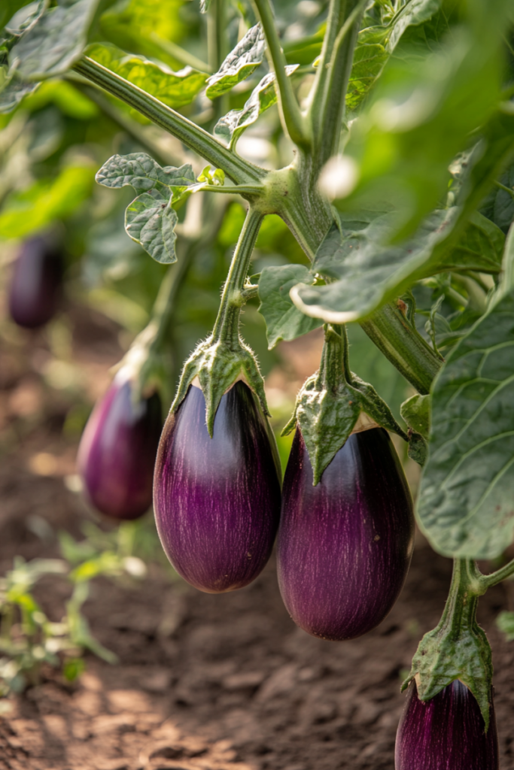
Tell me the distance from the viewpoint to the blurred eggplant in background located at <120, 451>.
889mm

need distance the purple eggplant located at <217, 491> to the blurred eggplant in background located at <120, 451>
314mm

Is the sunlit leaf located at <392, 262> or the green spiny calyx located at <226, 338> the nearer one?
The sunlit leaf

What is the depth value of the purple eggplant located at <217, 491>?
588mm

